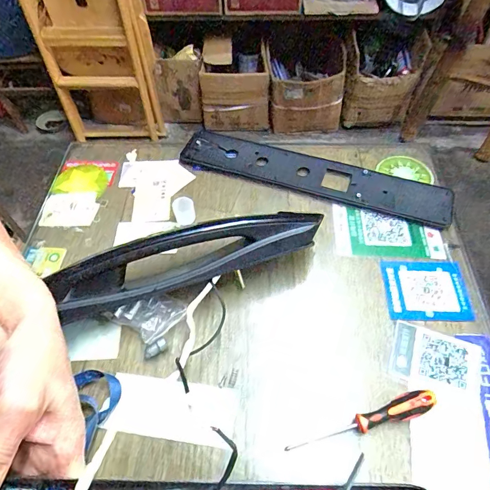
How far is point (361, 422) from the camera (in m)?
0.359
